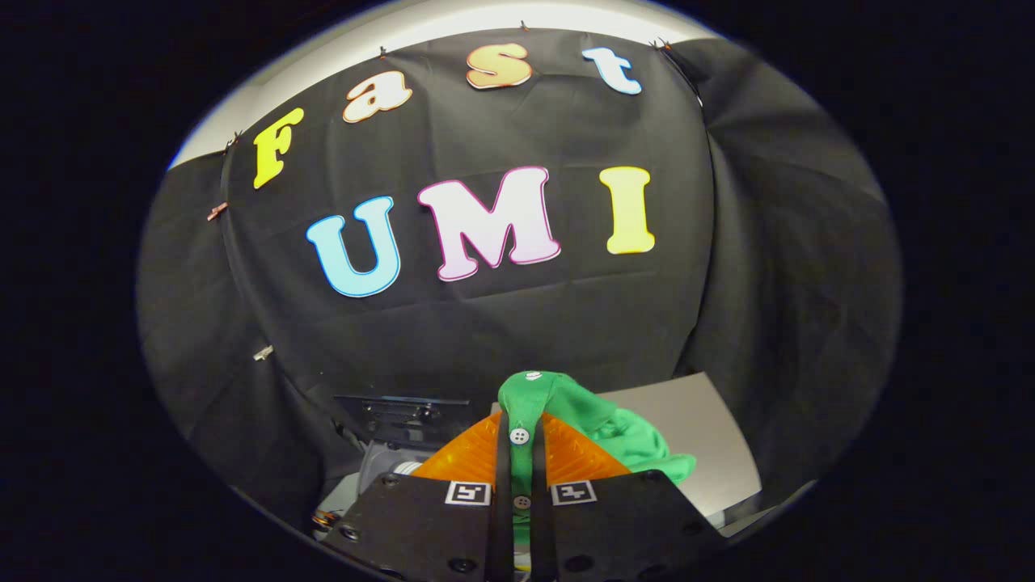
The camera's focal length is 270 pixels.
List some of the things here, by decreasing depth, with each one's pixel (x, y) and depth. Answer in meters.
- pink letter M: [458, 215], 0.675 m
- yellow letter I: [626, 184], 0.664 m
- blue letter U: [324, 234], 0.626 m
- black plastic part: [428, 423], 0.485 m

